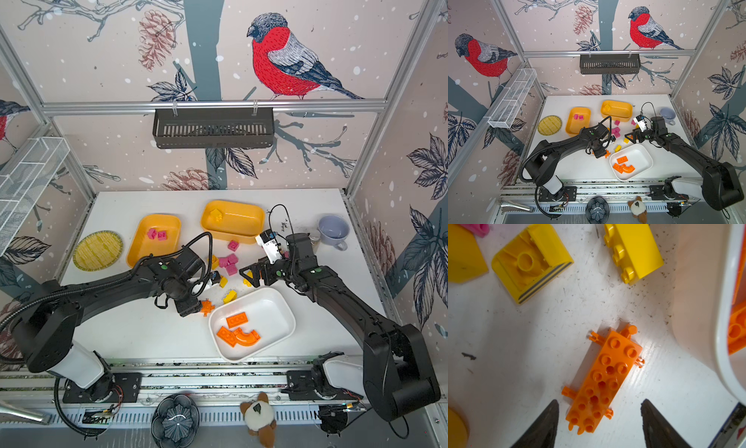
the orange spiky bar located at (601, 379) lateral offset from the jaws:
0.003 m to the right.
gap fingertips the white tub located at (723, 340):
0.084 m.
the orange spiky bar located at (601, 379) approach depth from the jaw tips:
0.022 m.
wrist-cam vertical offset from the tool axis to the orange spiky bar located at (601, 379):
0.003 m up.
